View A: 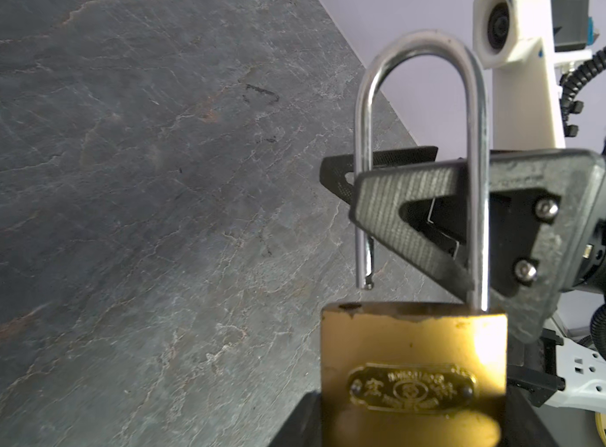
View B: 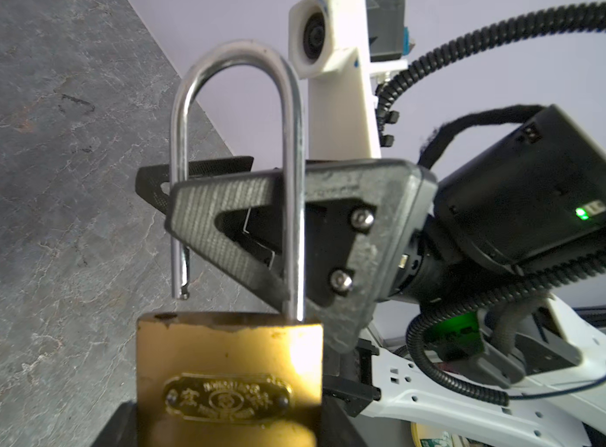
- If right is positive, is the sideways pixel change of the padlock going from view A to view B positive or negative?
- negative
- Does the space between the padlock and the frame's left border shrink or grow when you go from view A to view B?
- shrink
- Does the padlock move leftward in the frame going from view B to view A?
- no
